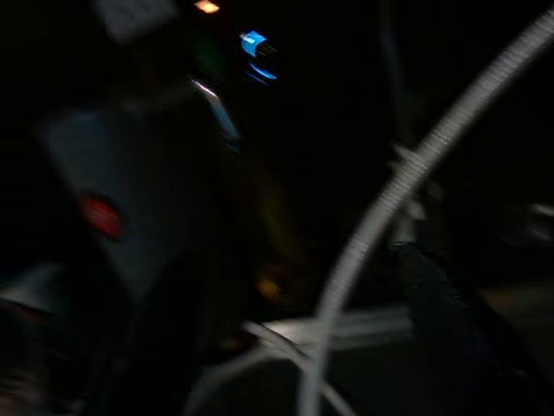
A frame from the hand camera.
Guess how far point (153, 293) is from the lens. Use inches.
3.1 inches
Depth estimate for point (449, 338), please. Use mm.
76 millimetres
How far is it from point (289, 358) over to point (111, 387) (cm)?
35.0 centimetres
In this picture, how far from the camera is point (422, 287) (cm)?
8.9 centimetres
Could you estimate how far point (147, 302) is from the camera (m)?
0.076 metres
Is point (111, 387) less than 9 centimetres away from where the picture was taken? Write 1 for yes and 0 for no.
1
